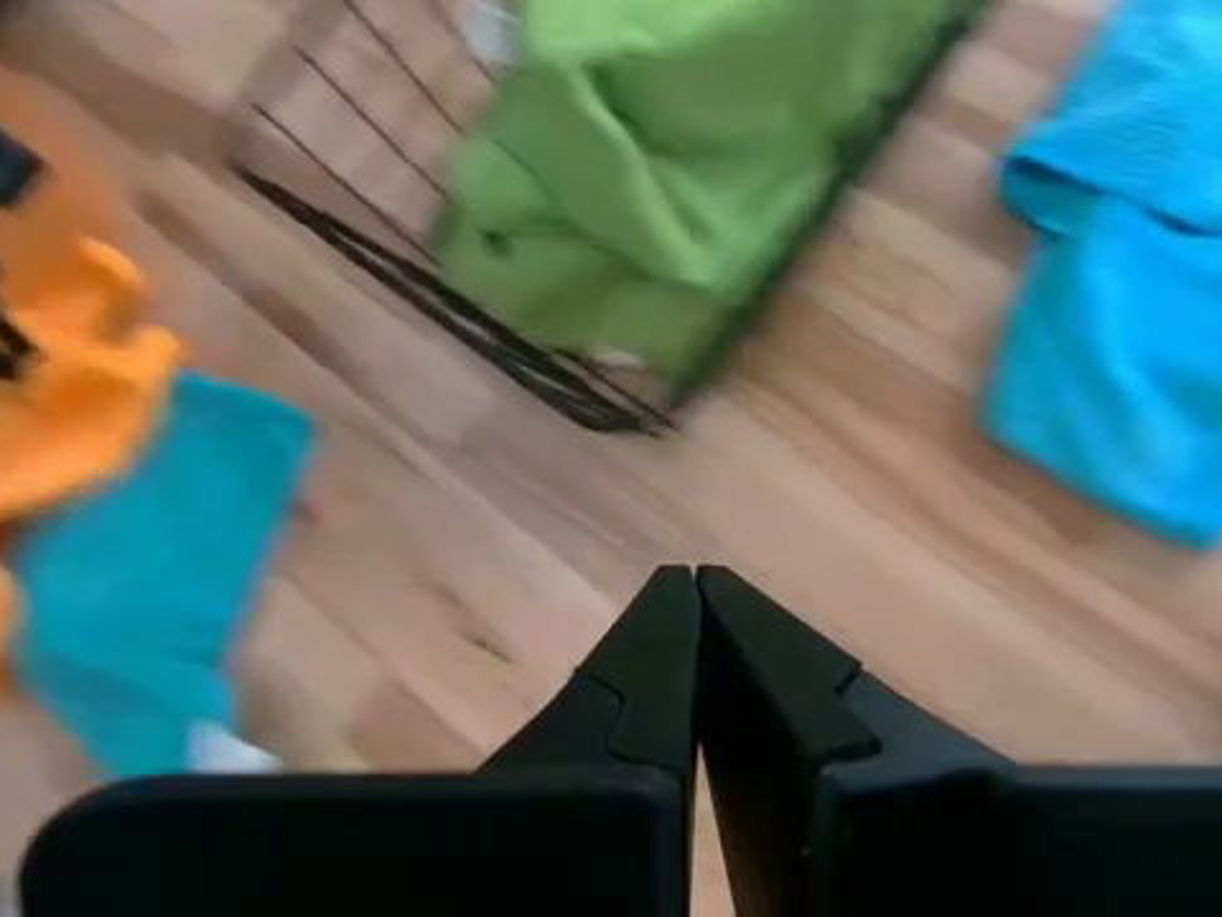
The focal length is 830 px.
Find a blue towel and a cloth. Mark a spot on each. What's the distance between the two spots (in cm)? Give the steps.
Blue towel: at (141, 561), depth ≈ 42.6 cm
Cloth: at (645, 169), depth ≈ 28.1 cm
Gap in the image plane ≈ 29.9 cm
Depth gap = 42.6 - 28.1 = 14.5 cm
Distance = sqrt(gap in the image plane^2 + depth gap^2) = sqrt(29.9^2 + 14.5^2) = 33.2 cm
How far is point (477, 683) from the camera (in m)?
0.38
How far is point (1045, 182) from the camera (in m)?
0.35
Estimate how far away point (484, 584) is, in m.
0.39
